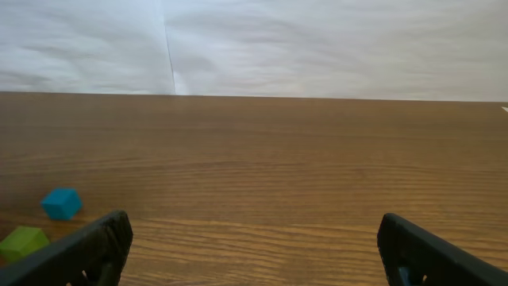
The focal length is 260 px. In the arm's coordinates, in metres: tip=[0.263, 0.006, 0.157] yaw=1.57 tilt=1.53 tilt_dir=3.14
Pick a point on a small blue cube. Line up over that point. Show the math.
Small blue cube: at (60, 202)
Going straight down, the gripper lands: below the picture
Gap right in the picture ≈ -0.232 m
Gap up in the picture ≈ 0.155 m
Picture right, in the arm's axes = (cos(yaw), sin(yaw)) = (cos(1.57), sin(1.57)) = (0.001, 1.000)
Picture up, in the arm's axes = (-sin(yaw), cos(yaw)) = (-1.000, 0.001)
Move = gap right · picture right + gap up · picture up = -0.232 · (0.001, 1.000) + 0.155 · (-1.000, 0.001) = (-0.155, -0.232) m
Target = tip + move = (0.263, 0.006) + (-0.155, -0.232) = (0.108, -0.226) m
Length of the move = √((-0.155)² + (-0.232)²) = 0.279 m
Lined up to begin with (within 0.02 m)? 0.279 ≥ 0.02, so no
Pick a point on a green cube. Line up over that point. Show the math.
Green cube: at (25, 241)
Going straight down, the gripper lands: below the picture
Gap right in the picture ≈ -0.229 m
Gap up in the picture ≈ 0.100 m
Picture right, in the arm's axes = (cos(yaw), sin(yaw)) = (cos(1.57), sin(1.57)) = (0.001, 1.000)
Picture up, in the arm's axes = (-sin(yaw), cos(yaw)) = (-1.000, 0.001)
Move = gap right · picture right + gap up · picture up = -0.229 · (0.001, 1.000) + 0.100 · (-1.000, 0.001) = (-0.100, -0.229) m
Target = tip + move = (0.263, 0.006) + (-0.100, -0.229) = (0.163, -0.223) m
Length of the move = √((-0.100)² + (-0.229)²) = 0.250 m
Lined up to begin with (within 0.02 m)? 0.250 ≥ 0.02, so no
